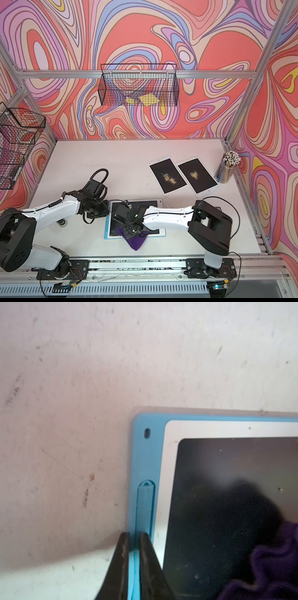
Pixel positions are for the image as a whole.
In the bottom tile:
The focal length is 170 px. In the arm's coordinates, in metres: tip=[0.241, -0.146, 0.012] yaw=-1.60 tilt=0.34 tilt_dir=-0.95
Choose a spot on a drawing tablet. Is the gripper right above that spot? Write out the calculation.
Drawing tablet: at (280, 462)
Spot straight below the gripper: (131, 542)
Gap right in the picture ≈ 0.096 m
Gap up in the picture ≈ 0.039 m
Picture right, in the arm's axes = (cos(yaw), sin(yaw)) = (cos(-1.60), sin(-1.60)) = (-0.029, -1.000)
Picture up, in the arm's axes = (-sin(yaw), cos(yaw)) = (1.000, -0.029)
Move = gap right × picture right + gap up × picture up = 0.096 × (-0.029, -1.000) + 0.039 × (1.000, -0.029) = (0.036, -0.097) m
New position = tip + move = (0.241, -0.146) + (0.036, -0.097) = (0.277, -0.243) m
Distance to move = √(0.036² + (-0.097)²) = 0.103 m
Lined up (within 0.02 m)? 0.103 ≥ 0.02, so no
